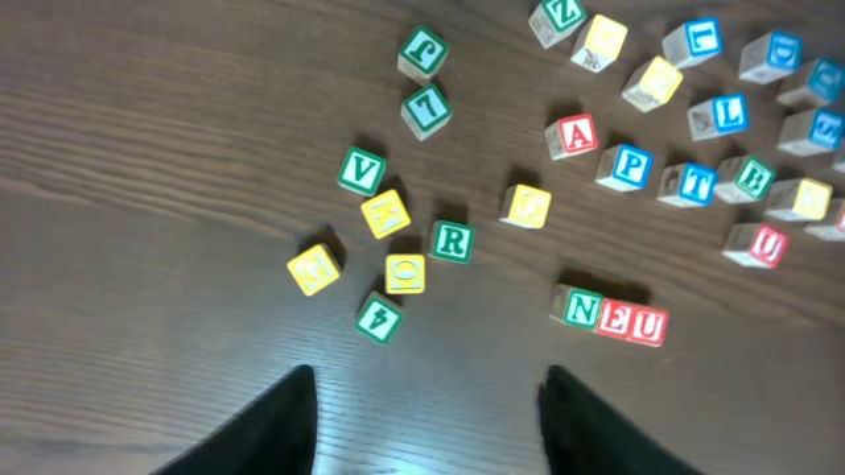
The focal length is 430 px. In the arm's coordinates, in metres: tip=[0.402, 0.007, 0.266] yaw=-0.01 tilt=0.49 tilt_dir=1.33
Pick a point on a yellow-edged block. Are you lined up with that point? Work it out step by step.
Yellow-edged block: at (403, 264)
Where the gripper would land: (386, 288)
Offset right in the image ≈ 0.014 m
Offset up in the image ≈ 0.018 m
Image right, in the arm's axes = (cos(yaw), sin(yaw)) = (cos(-0.01), sin(-0.01)) = (1.000, -0.010)
Image up, in the arm's axes = (-sin(yaw), cos(yaw)) = (0.010, 1.000)
Move = offset right · image right + offset up · image up = 0.014 · (1.000, -0.010) + 0.018 · (0.010, 1.000) = (0.014, 0.018) m
New position = tip + move = (0.402, 0.007) + (0.014, 0.018) = (0.416, 0.025) m
Distance to move = √(0.014² + 0.018²) = 0.023 m
Lined up (within 0.02 m)? 0.023 ≥ 0.02, so no
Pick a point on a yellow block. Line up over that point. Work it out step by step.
Yellow block: at (386, 215)
Where the gripper would land: (386, 288)
Offset right in the image ≈ -0.001 m
Offset up in the image ≈ 0.056 m
Image right, in the arm's axes = (cos(yaw), sin(yaw)) = (cos(-0.01), sin(-0.01)) = (1.000, -0.010)
Image up, in the arm's axes = (-sin(yaw), cos(yaw)) = (0.010, 1.000)
Move = offset right · image right + offset up · image up = -0.001 · (1.000, -0.010) + 0.056 · (0.010, 1.000) = (0.000, 0.056) m
New position = tip + move = (0.402, 0.007) + (0.000, 0.056) = (0.402, 0.063) m
Distance to move = √(0.000² + 0.056²) = 0.056 m
Lined up to begin with (within 0.02 m)? 0.056 ≥ 0.02, so no
